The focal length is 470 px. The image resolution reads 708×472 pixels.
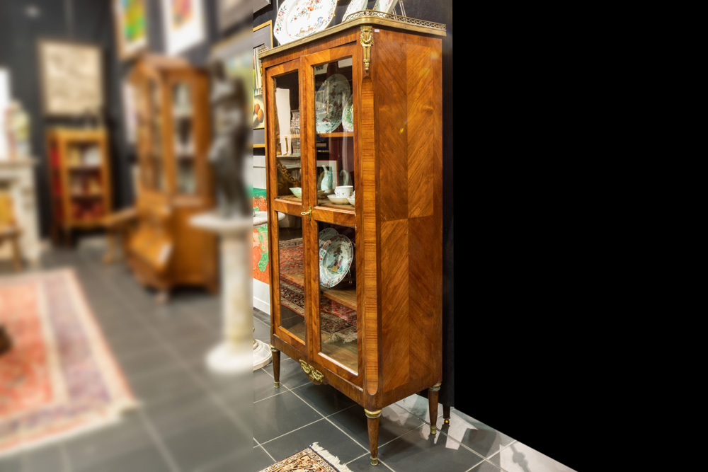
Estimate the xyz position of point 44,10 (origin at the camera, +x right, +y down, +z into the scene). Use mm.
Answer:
(-206, -150, 313)

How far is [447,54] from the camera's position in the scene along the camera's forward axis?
200 centimetres

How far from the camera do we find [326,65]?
6.47ft

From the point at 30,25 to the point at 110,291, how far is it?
0.60ft

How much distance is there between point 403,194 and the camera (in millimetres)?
1871

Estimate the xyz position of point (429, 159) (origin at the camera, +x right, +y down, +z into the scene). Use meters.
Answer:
(0.31, -0.31, 1.94)

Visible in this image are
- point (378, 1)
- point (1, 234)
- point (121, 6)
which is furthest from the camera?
point (378, 1)

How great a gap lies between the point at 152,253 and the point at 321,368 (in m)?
1.95

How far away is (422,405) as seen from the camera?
7.82 ft

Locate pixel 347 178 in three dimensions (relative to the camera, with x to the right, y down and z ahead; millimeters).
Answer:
(-25, -243, 1989)

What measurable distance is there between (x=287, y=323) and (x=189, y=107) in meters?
2.19

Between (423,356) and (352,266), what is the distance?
19.4 inches

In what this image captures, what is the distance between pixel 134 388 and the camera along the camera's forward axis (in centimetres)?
35

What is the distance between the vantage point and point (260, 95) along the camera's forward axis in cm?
316

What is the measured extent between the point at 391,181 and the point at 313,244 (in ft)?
1.75

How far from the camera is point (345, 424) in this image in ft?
7.39

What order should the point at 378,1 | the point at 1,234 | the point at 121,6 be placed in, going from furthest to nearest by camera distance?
the point at 378,1 → the point at 121,6 → the point at 1,234

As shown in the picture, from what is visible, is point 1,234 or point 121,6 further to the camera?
point 121,6

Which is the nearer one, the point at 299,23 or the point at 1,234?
the point at 1,234

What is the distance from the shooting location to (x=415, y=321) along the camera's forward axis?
6.48 feet

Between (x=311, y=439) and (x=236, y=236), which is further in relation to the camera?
(x=311, y=439)

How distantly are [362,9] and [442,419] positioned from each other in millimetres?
1856

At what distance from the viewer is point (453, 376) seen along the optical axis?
218 cm
